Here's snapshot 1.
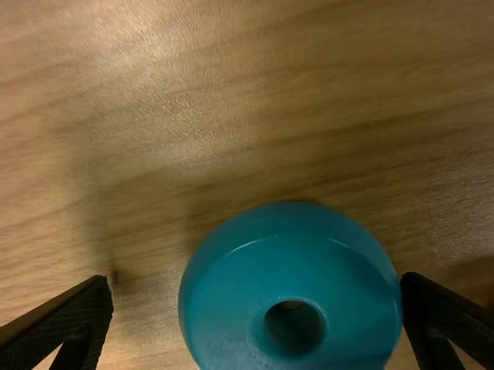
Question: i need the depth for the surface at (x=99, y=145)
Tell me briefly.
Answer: 3.3 inches from the camera.

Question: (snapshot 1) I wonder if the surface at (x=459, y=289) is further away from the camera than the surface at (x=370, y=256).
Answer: yes

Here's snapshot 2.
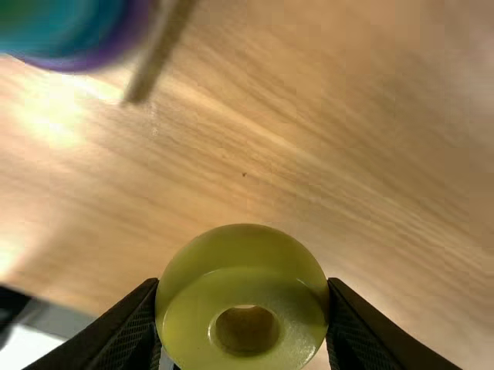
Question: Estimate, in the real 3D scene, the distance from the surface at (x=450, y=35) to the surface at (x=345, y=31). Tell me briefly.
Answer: Approximately 2.4 inches.

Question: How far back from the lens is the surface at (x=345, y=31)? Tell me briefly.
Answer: About 6.4 inches from the camera.

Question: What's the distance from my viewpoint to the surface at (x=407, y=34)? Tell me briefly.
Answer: Maybe 6.5 inches.

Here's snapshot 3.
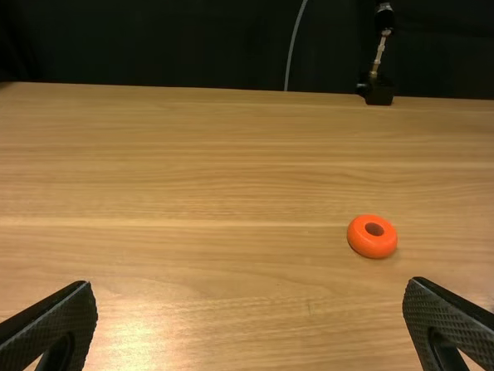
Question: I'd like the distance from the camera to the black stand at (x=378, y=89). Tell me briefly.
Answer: Around 21.9 inches.

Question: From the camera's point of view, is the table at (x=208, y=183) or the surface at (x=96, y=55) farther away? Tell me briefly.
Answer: The surface at (x=96, y=55), I'd say.

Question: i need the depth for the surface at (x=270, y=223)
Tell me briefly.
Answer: That's 12.4 inches.

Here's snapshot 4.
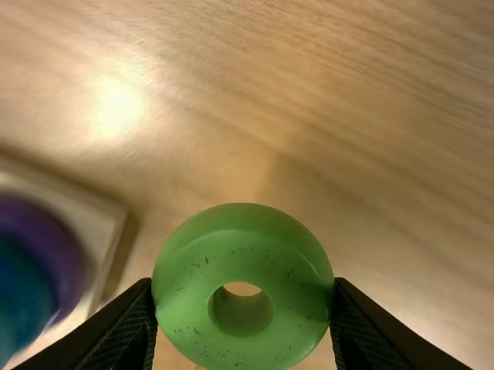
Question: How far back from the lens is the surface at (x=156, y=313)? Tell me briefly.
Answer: Around 3.3 inches.

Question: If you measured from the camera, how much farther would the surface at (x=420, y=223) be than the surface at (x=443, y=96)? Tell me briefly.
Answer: 0.9 inches behind.

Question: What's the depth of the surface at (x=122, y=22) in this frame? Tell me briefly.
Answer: 5.0 inches or so.

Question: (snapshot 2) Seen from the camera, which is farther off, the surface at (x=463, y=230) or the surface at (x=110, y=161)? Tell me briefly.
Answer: the surface at (x=463, y=230)

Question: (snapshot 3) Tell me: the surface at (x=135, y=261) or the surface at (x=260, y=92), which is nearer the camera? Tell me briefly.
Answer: The surface at (x=135, y=261) is the nearer one.

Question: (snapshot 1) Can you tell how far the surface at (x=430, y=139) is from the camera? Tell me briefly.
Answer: 3.2 inches from the camera.

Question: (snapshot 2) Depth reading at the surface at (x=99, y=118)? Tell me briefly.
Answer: 6.8 inches.

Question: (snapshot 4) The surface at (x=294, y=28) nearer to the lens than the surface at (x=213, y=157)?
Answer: yes

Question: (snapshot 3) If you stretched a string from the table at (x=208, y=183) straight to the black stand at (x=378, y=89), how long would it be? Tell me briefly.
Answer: I get 14.7 inches.

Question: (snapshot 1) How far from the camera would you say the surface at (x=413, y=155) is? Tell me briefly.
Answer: 3.3 inches or so.

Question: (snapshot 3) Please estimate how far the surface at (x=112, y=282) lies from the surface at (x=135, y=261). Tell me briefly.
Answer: My estimate is 1.0 inches.

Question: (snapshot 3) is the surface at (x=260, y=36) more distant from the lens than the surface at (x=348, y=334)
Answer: yes

